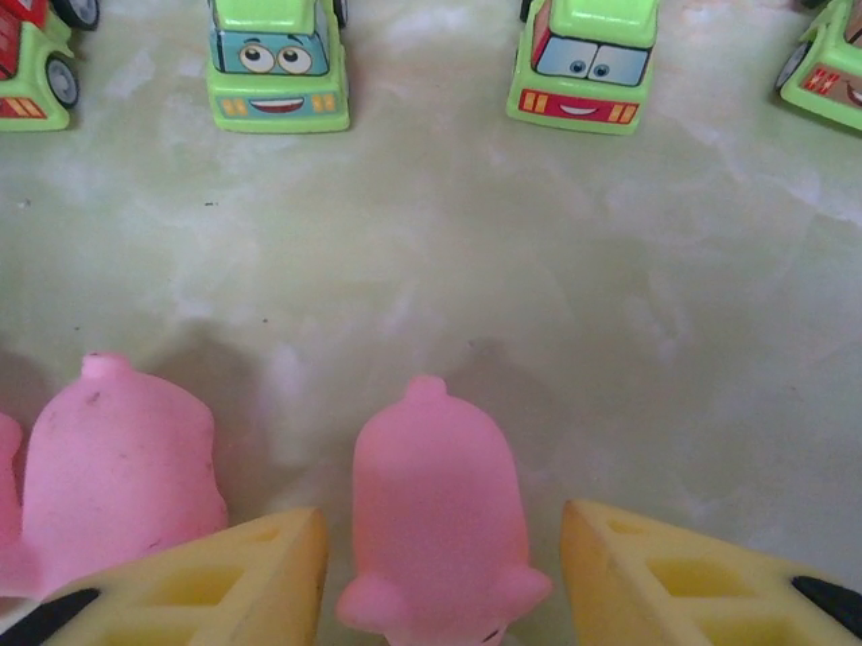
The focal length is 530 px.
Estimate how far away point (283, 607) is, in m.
0.067
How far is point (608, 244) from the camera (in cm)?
11.7
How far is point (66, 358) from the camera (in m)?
0.113
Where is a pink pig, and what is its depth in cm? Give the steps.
Position in the image: (447, 578)
Opposite edges: (352, 504), (525, 523)
Size in the image = √((525 - 352)² + (523 - 504)²) = 174 px
Physical size ≈ 2.6 cm
Depth = focal length × physical size / size in the image = 530 × 2.6 / 174 = 7.9 cm
